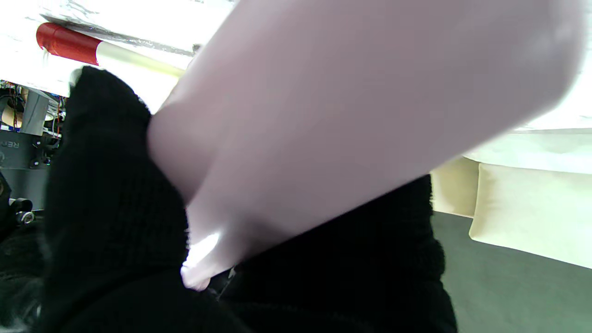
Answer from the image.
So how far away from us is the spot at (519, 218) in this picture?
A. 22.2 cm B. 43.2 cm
B
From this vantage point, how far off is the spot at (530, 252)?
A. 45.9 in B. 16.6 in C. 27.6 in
B
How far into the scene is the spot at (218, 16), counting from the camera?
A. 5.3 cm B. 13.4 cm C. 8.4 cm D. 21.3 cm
D
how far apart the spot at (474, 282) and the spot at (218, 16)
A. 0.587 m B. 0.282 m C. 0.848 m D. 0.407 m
A
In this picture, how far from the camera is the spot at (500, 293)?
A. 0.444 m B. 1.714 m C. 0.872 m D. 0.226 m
A
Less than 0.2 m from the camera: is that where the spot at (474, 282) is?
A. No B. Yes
A
